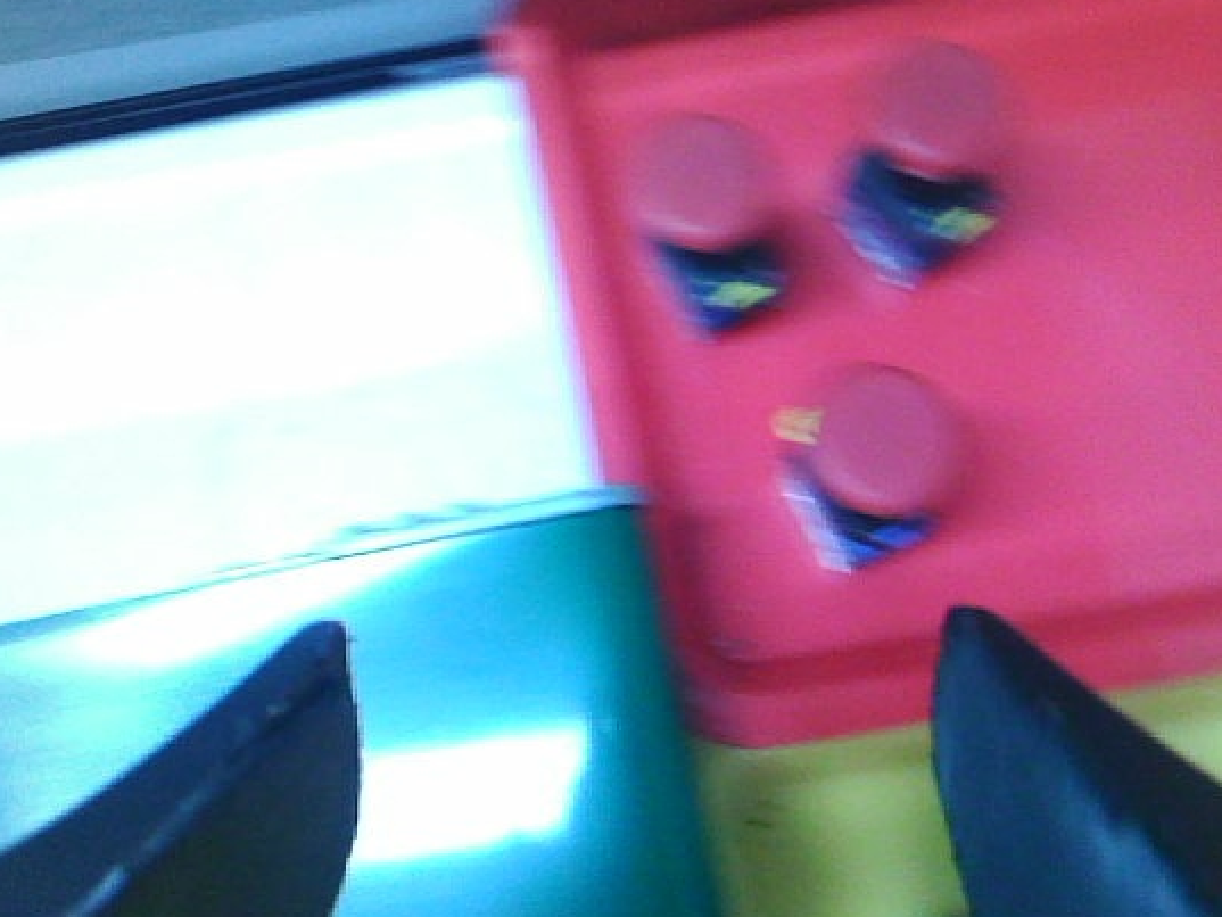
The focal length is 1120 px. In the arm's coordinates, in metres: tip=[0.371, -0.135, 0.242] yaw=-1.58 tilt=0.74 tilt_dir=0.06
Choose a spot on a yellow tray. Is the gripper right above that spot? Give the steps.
Yellow tray: at (831, 856)
Spot straight below the gripper: (712, 780)
Gap right in the picture ≈ 0.030 m
Gap up in the picture ≈ -0.018 m
Picture right, in the arm's axes = (cos(yaw), sin(yaw)) = (cos(-1.58), sin(-1.58)) = (-0.009, -1.000)
Picture up, in the arm's axes = (-sin(yaw), cos(yaw)) = (1.000, -0.009)
Move = gap right × picture right + gap up × picture up = 0.030 × (-0.009, -1.000) + (-0.018) × (1.000, -0.009) = (-0.018, -0.030) m
Goal = tip + move = (0.371, -0.135) + (-0.018, -0.030) = (0.353, -0.165) m
Length of the move = √((-0.018)² + (-0.030)²) = 0.035 m
Lined up (within 0.02 m)? 0.035 ≥ 0.02, so no
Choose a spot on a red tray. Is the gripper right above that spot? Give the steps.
Red tray: at (1195, 285)
Spot straight below the gripper: (712, 780)
Gap right in the picture ≈ 0.159 m
Gap up in the picture ≈ 0.150 m
Picture right, in the arm's axes = (cos(yaw), sin(yaw)) = (cos(-1.58), sin(-1.58)) = (-0.009, -1.000)
Picture up, in the arm's axes = (-sin(yaw), cos(yaw)) = (1.000, -0.009)
Move = gap right × picture right + gap up × picture up = 0.159 × (-0.009, -1.000) + 0.150 × (1.000, -0.009) = (0.149, -0.160) m
Goal = tip + move = (0.371, -0.135) + (0.149, -0.160) = (0.520, -0.295) m
Length of the move = √(0.149² + (-0.160)²) = 0.219 m
Lined up (within 0.02 m)? 0.219 ≥ 0.02, so no
